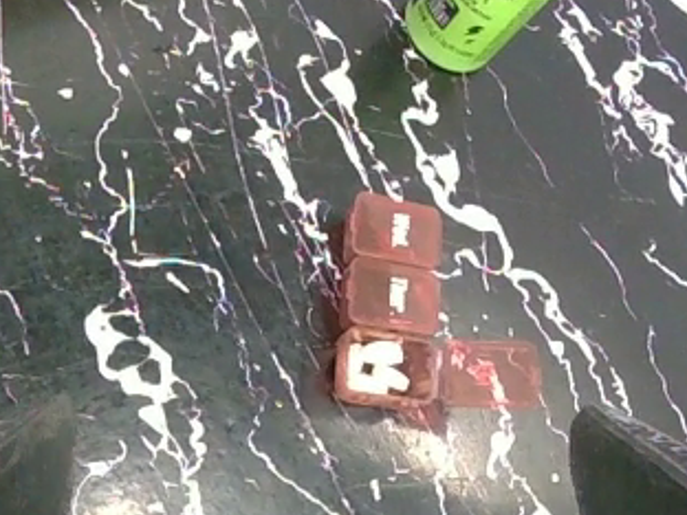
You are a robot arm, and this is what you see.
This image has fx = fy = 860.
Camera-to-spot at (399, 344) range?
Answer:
34.2 cm
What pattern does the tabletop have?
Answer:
It has a marble-like pattern of white veins and blotches on a dark background.
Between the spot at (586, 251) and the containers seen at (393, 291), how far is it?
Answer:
12.5 cm
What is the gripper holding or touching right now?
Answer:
Nothing
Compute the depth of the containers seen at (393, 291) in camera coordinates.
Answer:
34.5 cm
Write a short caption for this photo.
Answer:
A red pill organizer with one lid open sits on a dark marbled surface near a green container.
